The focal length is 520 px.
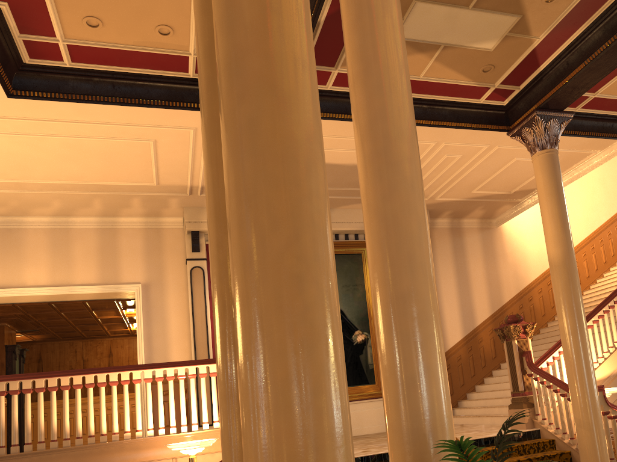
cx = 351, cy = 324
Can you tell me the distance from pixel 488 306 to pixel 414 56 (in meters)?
7.46

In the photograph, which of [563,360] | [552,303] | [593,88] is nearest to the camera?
[593,88]

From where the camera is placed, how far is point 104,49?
5.52m

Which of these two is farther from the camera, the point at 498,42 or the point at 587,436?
the point at 587,436

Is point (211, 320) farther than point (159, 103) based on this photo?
Yes

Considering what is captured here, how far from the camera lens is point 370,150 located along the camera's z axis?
2798 mm

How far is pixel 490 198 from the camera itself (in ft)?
37.9

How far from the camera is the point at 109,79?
5.92 metres

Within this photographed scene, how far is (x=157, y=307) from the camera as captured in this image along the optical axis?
1026 cm

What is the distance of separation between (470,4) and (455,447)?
5310 millimetres

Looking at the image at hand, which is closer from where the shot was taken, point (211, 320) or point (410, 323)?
point (410, 323)

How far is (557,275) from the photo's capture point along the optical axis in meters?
7.10

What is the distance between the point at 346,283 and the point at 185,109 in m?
5.67

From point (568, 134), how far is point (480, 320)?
208 inches

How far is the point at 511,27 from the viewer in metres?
5.89

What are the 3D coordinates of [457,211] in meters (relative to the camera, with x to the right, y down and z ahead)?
(2.46, -2.62, 12.17)

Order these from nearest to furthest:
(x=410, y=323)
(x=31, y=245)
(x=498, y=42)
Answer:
(x=410, y=323) → (x=498, y=42) → (x=31, y=245)

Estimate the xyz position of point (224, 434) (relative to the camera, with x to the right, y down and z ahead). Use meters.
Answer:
(-0.56, 0.50, 2.36)

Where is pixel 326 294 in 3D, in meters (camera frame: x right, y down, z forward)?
(-0.07, -0.09, 1.65)

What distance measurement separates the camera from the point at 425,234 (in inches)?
109

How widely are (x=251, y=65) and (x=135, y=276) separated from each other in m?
9.38

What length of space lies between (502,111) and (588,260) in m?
7.61

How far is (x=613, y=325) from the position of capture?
8850mm
